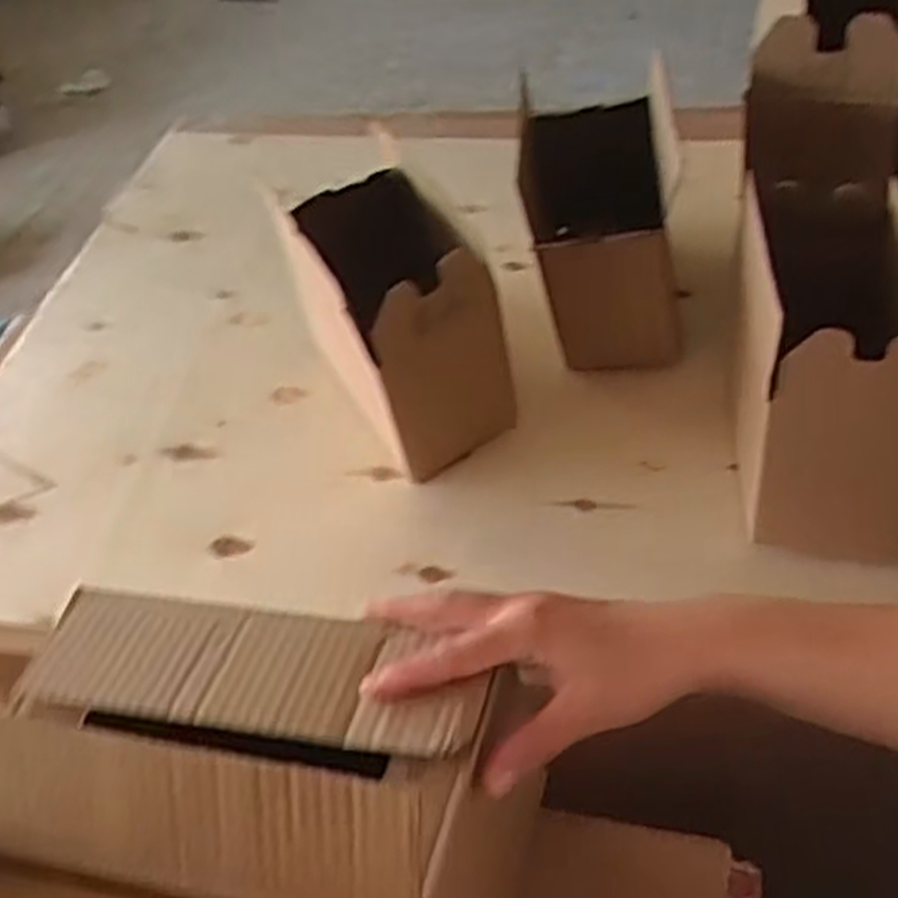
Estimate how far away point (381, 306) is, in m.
0.708
